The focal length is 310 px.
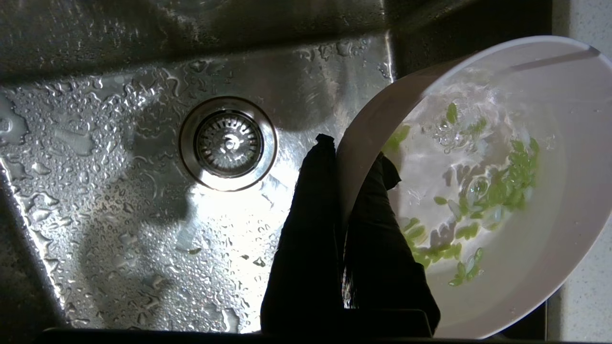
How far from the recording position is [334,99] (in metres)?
0.40

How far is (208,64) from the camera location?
13.72 inches

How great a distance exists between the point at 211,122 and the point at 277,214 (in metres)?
0.14

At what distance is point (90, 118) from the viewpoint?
327 mm

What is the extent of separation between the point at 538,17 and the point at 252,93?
10.91 inches

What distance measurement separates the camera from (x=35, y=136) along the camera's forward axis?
0.32 meters

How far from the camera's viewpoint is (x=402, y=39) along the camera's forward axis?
36.8cm

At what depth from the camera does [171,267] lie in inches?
15.49

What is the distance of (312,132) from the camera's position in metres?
0.40

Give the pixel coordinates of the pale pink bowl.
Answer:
(502,191)

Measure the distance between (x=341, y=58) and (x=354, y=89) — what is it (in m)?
0.04

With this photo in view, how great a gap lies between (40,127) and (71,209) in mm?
93

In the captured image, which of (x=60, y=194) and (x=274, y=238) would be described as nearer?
(x=60, y=194)

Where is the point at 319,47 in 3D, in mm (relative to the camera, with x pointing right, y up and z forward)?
(17, 157, 377)

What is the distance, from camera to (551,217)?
16.7 cm

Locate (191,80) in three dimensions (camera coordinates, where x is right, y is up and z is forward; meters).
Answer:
(-0.127, 0.108, 0.348)
